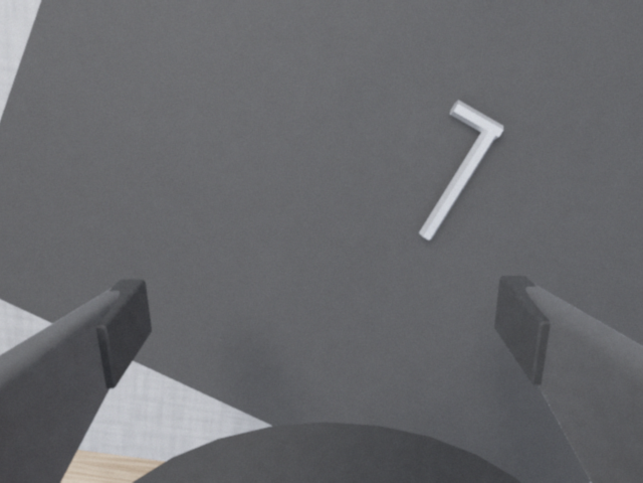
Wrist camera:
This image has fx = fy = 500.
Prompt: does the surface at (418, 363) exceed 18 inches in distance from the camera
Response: no

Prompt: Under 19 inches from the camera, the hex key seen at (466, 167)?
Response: yes

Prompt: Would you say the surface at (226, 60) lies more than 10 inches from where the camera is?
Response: no

